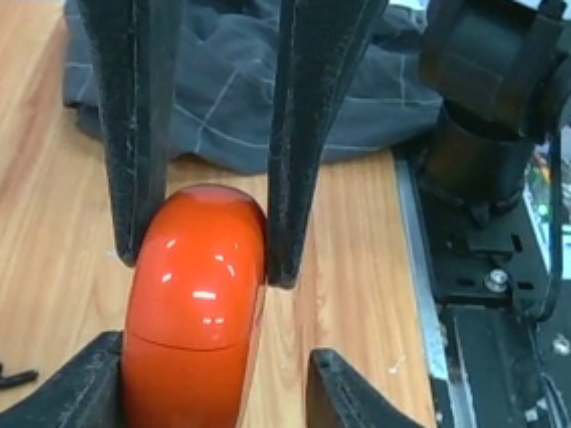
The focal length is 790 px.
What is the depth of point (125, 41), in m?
0.115
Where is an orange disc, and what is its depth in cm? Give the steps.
Pixel: (196, 300)
Edge pixels: (127, 313), (256, 334)
Size in the image = √((256 - 127)² + (334 - 313)²) = 131 px
Actual size ≈ 2.0 cm
Depth = focal length × actual size / size in the image = 790 × 2.0 / 131 = 12.1 cm
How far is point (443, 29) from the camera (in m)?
0.426
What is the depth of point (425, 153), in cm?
52.5
